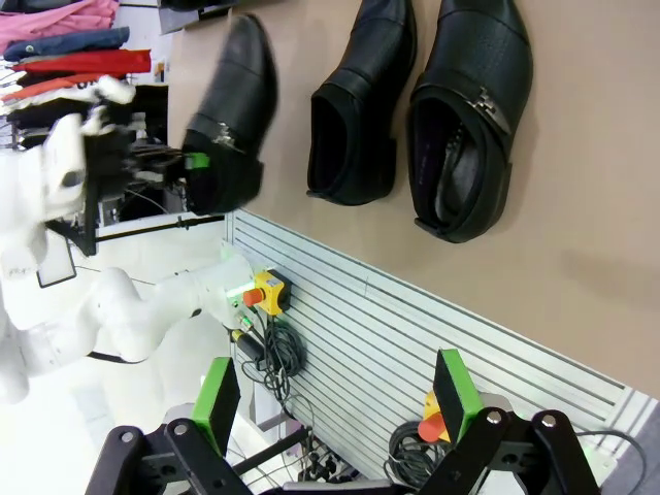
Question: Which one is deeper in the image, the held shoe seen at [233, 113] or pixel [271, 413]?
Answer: pixel [271, 413]

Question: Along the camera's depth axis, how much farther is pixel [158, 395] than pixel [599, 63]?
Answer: ~40.4 in

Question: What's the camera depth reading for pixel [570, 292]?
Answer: ~11.9 in

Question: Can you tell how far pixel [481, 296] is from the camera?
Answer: ~14.9 in

